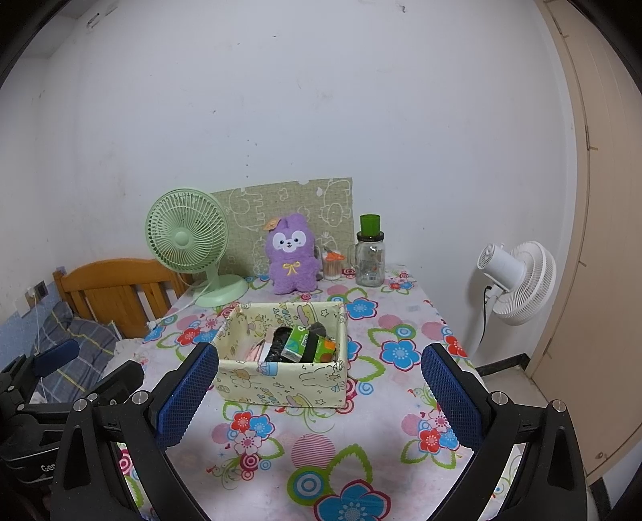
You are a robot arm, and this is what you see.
**Question:** From the camera's view, is it untrue that the white fan seen at (522, 273) is not to the left of the purple plush bunny seen at (295, 266)?
**Answer:** no

**Question:** If a lamp at the camera lit two equally pale objects, which would get less light, the green packet seen at (322, 348) or the white fan seen at (522, 273)?
**Answer:** the white fan

**Question:** Listing the white fan seen at (522, 273) and the purple plush bunny seen at (295, 266) by position from left to right, someone accidentally reversed the order. Which ended up last, the purple plush bunny seen at (295, 266) or the white fan seen at (522, 273)?
**Answer:** the purple plush bunny

